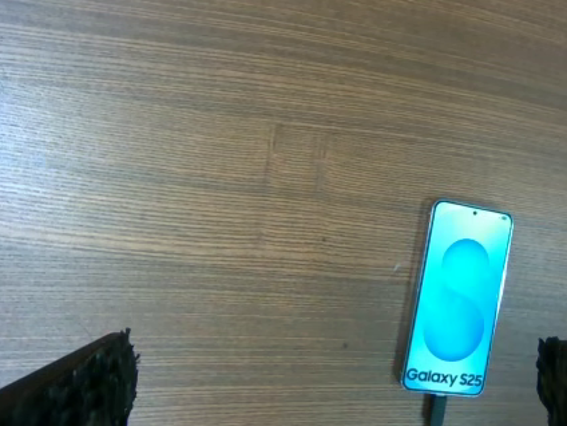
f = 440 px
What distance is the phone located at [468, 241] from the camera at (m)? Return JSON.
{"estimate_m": 0.334}
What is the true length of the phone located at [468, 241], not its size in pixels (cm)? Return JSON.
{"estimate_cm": 14.4}
